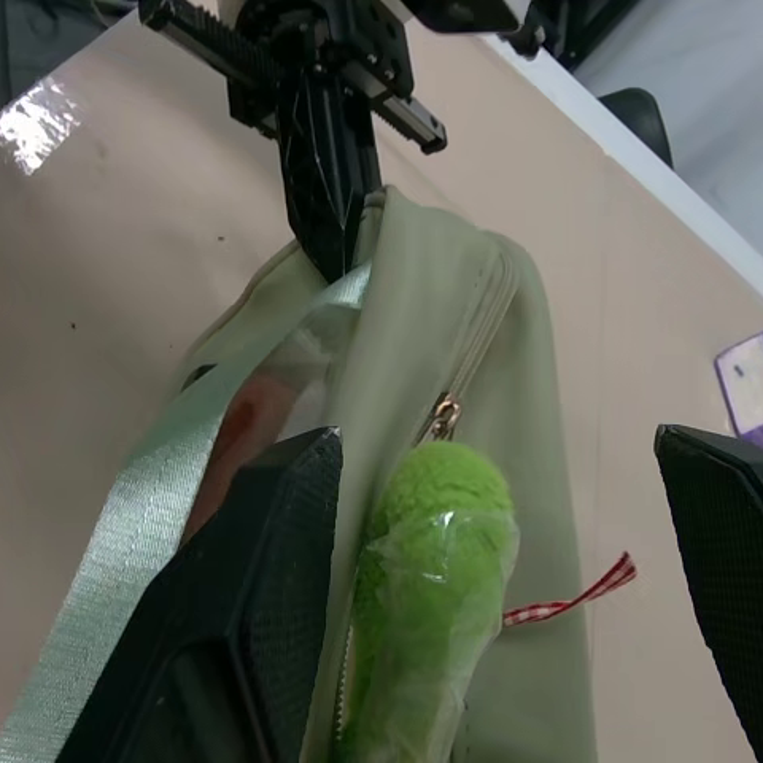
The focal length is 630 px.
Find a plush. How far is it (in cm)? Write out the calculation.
Pixel: (431, 542)
Edge pixels: (354, 592), (501, 625)
Apparent size = √((501 - 354)² + (625 - 592)²) = 151 px
Physical size ≈ 2.6 cm
Depth = focal length · physical size / apparent size = 630 · 2.6 / 151 = 10.8 cm
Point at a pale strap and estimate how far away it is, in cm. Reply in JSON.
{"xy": [147, 476], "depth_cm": 11.8}
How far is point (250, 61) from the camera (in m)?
0.187
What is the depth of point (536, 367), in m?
0.180
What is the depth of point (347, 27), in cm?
18.5
